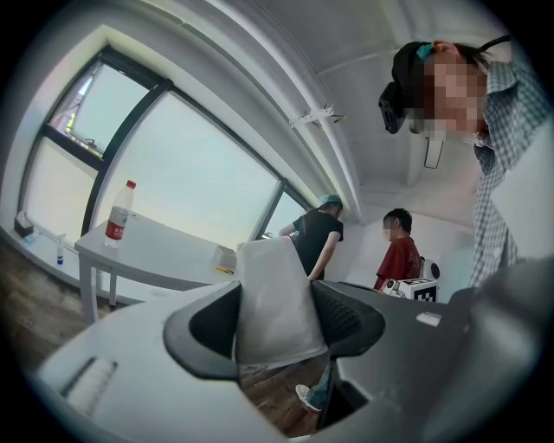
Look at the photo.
Which is nearer in depth, the small box at x=224, y=257 or the surface at x=286, y=192? Reply in plain English.
Of the small box at x=224, y=257 and the surface at x=286, y=192, the lower depth value goes to the small box at x=224, y=257.

Find the distance between the packet at x=275, y=303 and the camera. Reply in plain English.
The camera sees the packet at x=275, y=303 at a depth of 10 cm.

Which one's further back, the surface at x=327, y=153 or the surface at x=212, y=134? Reply in plain English.
Between the surface at x=327, y=153 and the surface at x=212, y=134, the more distant from the lens is the surface at x=327, y=153.

How far from the camera would you say the surface at x=357, y=166 is? Reply in plain English.
The surface at x=357, y=166 has a depth from the camera of 283 cm.

The surface at x=224, y=279 is how far from the camera? Reply in plain English.
The depth of the surface at x=224, y=279 is 56 cm.

How far from the surface at x=212, y=134 is the small box at x=224, y=257? Reply in plain English.
The distance separating the small box at x=224, y=257 and the surface at x=212, y=134 is roughly 122 cm.

